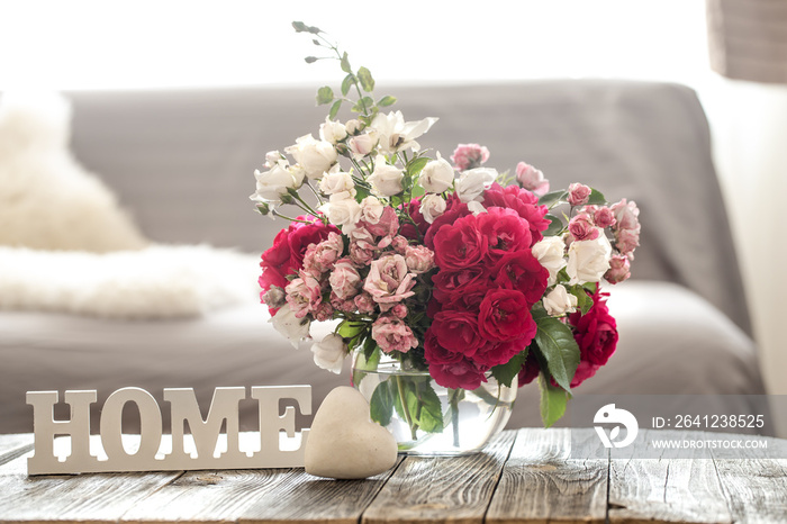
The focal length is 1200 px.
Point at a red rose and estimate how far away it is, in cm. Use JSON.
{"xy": [290, 252], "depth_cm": 114.4}
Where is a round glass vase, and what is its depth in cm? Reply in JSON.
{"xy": [431, 407], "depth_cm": 113.2}
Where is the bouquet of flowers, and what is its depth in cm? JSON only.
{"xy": [436, 252], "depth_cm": 107.4}
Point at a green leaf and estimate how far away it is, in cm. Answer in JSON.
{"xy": [558, 350], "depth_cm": 110.7}
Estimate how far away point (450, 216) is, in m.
1.10
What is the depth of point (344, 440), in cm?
111.0
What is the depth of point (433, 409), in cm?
113.2
